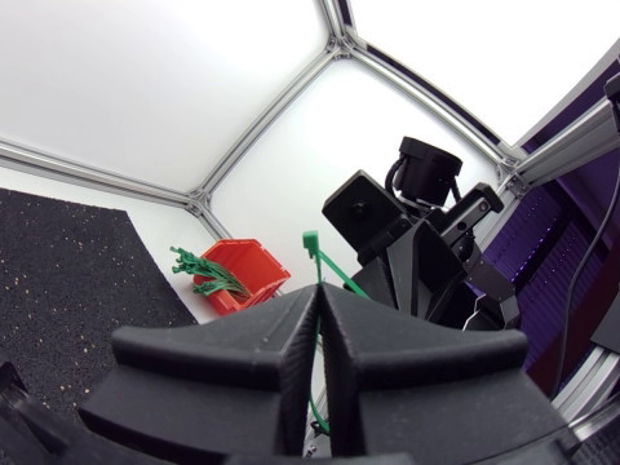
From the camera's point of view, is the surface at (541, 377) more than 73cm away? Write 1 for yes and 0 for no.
1

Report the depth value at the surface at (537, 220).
214.2cm.

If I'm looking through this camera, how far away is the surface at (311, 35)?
77.2cm.

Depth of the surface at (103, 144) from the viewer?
53.7cm.

